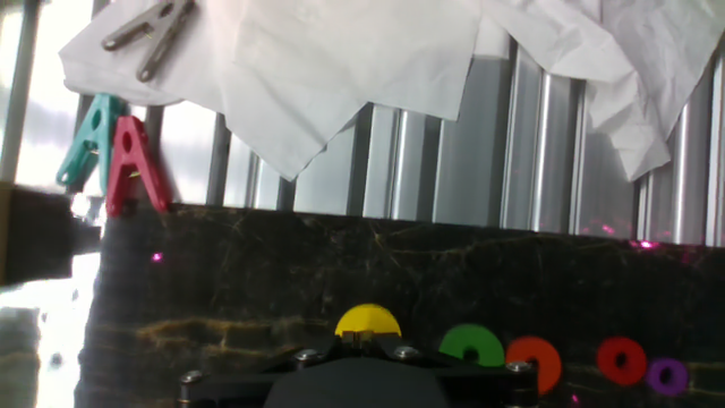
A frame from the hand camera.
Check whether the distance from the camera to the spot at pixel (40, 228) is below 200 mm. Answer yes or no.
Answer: no
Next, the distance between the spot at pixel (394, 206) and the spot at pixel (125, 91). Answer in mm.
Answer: 166
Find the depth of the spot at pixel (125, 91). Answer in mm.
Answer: 292
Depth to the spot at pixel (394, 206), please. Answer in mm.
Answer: 289
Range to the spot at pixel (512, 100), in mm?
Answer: 293
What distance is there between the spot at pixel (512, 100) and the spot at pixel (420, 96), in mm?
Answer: 53
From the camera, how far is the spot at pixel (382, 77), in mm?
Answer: 292
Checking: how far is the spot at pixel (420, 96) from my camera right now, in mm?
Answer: 292
